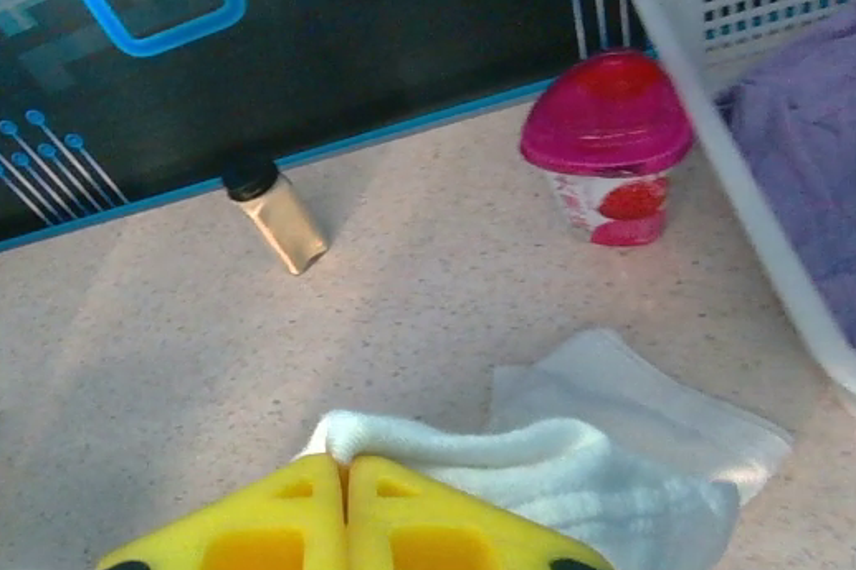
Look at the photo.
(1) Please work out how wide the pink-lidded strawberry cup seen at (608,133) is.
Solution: 0.089 meters
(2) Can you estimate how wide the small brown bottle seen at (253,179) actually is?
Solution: 0.038 meters
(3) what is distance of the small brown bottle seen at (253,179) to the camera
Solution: 0.481 meters
